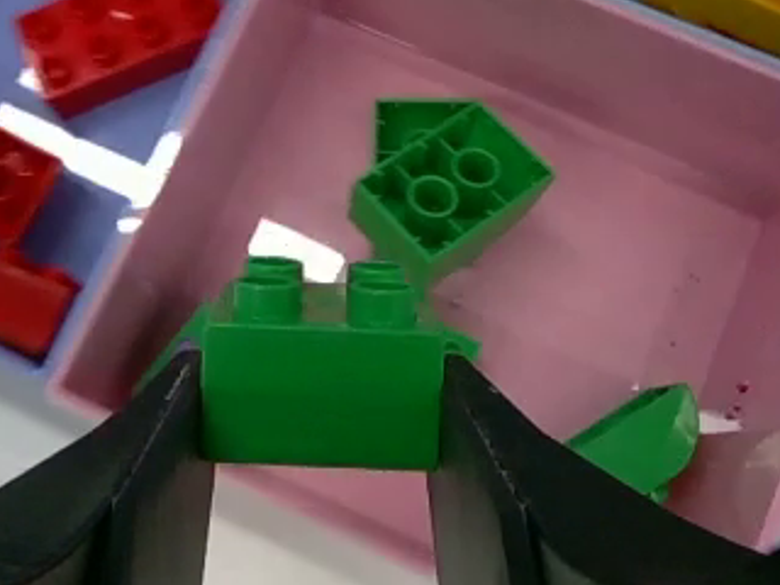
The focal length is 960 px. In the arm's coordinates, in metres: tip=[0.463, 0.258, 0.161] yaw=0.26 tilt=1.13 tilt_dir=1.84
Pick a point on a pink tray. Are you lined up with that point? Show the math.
Pink tray: at (703, 232)
Going straight down, the gripper lands at: (318, 374)
Gap right in the image ~ 0.116 m
Gap up in the image ~ 0.062 m
Image right, in the arm's axes = (cos(yaw), sin(yaw)) = (cos(0.26), sin(0.26)) = (0.966, 0.257)
Image up, in the arm's axes = (-sin(yaw), cos(yaw)) = (-0.257, 0.966)
Move = gap right * image right + gap up * image up = 0.116 * (0.966, 0.257) + 0.062 * (-0.257, 0.966) = (0.096, 0.090) m
New position = tip + move = (0.463, 0.258) + (0.096, 0.090) = (0.559, 0.348) m
Length of the move = sqrt(0.096**2 + 0.090**2) = 0.132 m
Lined up (within 0.02 m)? 0.132 >= 0.02, so no
